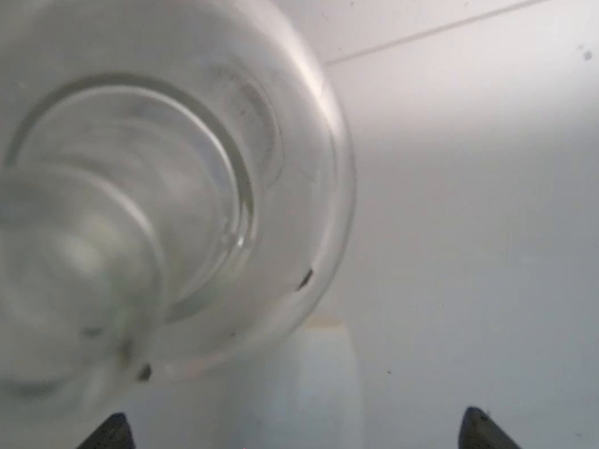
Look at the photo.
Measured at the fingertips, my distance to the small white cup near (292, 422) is 2.1 inches.
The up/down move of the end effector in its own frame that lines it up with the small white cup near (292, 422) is 1.7 inches down.
